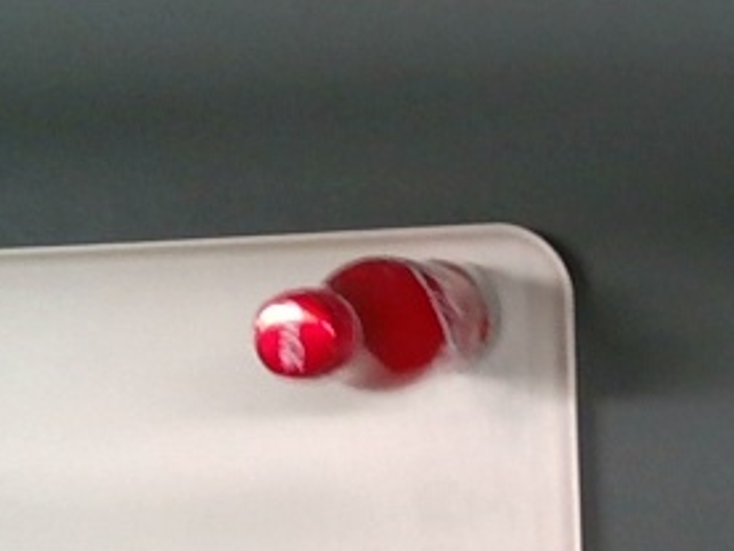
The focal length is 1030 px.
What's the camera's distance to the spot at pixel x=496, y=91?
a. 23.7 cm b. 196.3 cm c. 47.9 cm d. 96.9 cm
c.
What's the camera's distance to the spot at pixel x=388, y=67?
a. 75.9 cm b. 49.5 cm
b.
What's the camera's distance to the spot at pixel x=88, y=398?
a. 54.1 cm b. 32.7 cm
a.
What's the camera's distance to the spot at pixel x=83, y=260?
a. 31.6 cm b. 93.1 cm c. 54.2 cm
c.
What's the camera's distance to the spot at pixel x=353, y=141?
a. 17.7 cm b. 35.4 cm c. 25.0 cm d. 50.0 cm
d.
